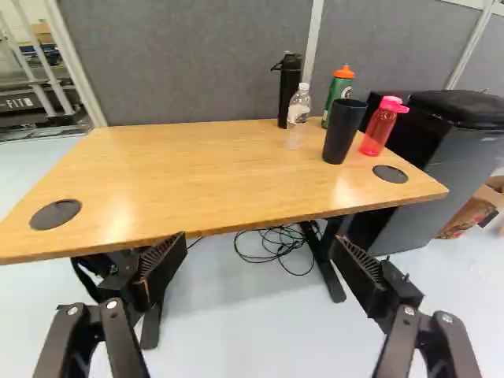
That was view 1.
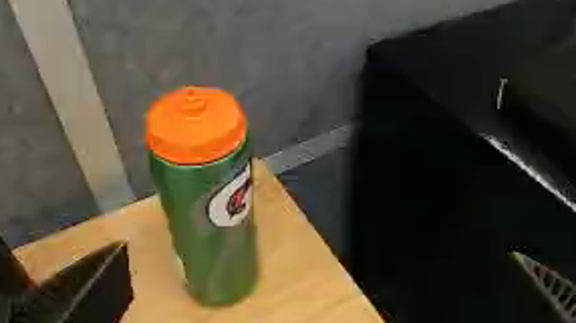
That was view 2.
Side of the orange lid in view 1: right.
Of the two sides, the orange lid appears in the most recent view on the left.
